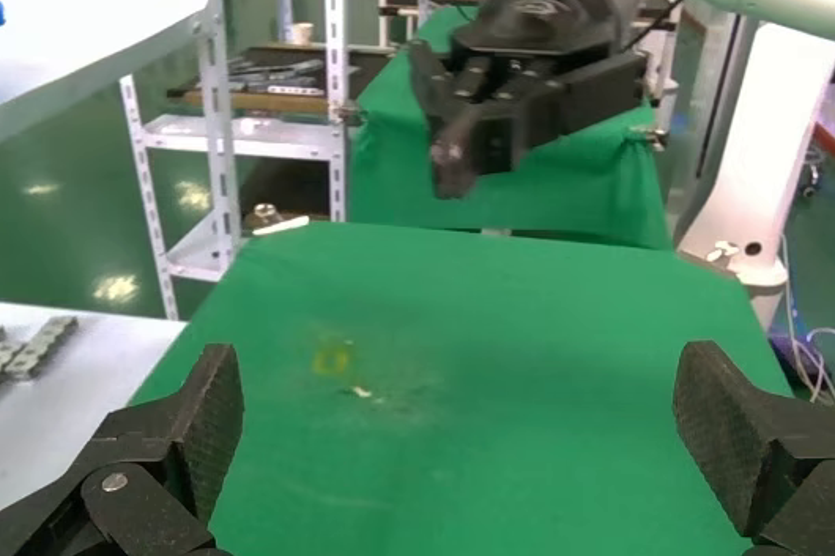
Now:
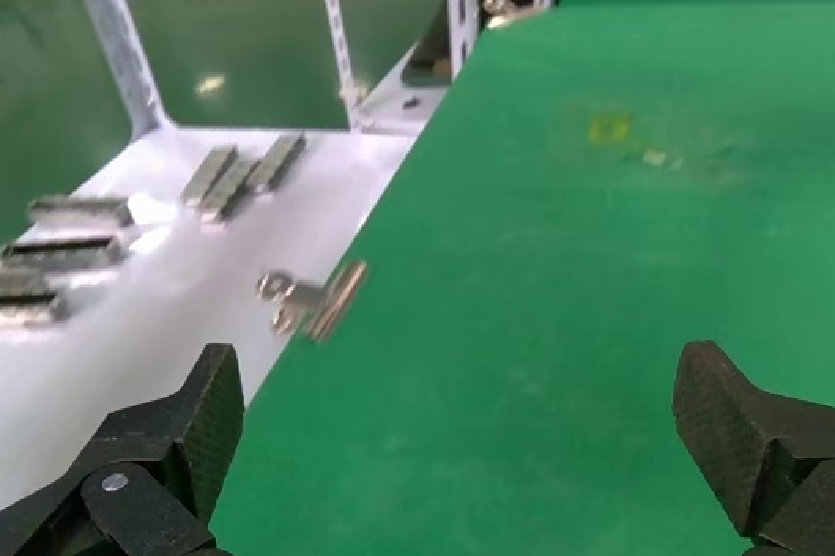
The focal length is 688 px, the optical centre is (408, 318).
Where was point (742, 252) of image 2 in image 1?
[412, 496]
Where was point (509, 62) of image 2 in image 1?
[261, 279]
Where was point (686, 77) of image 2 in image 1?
[405, 311]
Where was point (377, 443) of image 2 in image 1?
out of view
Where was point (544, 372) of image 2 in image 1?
out of view
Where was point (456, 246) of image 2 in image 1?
hidden
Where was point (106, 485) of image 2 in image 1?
on the gripper
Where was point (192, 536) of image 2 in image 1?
on the gripper
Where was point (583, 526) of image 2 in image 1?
out of view
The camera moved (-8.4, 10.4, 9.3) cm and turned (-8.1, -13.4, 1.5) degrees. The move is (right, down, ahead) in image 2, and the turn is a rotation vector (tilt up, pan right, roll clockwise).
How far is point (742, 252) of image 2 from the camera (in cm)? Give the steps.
Same point in image 1: (412, 496)
Lens distortion: small
With the camera's turn undone = (412, 496) rotated by (8.1, 13.4, -1.5) degrees = (578, 396)
Parallax in x = 578 - 742 = -164 px
Pixels from centre = 578 - 408 = 170 px
Depth = (focal length × move right - pixels from centre × move ahead) / parallax = (688 × (-8.4) - 170 × 9.3) / (-164) = (-5779.2 - 1581) / (-164) = -7360.2 / (-164) = 44.9 cm
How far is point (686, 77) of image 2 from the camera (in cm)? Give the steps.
Same point in image 1: (405, 311)
Lens distortion: small
With the camera's turn undone = (405, 311) rotated by (8.1, 13.4, -1.5) degrees = (568, 209)
Parallax in y = 209 - 77 = 132 px
Pixels from centre = 209 - 318 = -109 px
Depth = (focal length × move down - pixels from centre × move ahead) / parallax = (688 × 10.4 - (-109) × 9.3) / 132 = (7155.2 - (-1013.7)) / 132 = 8168.9 / 132 = 61.9 cm
